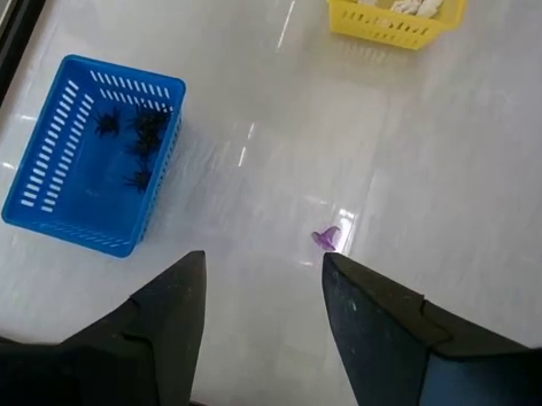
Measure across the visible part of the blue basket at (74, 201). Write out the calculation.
True size: about 15.1 cm
Edge pixels: (67, 240), (126, 68)
Size in the image = sqrt((126 - 67)^2 + (240 - 68)^2) = 182 px
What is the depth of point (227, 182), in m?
0.348
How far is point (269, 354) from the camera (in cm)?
31.7
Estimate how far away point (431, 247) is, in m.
0.325
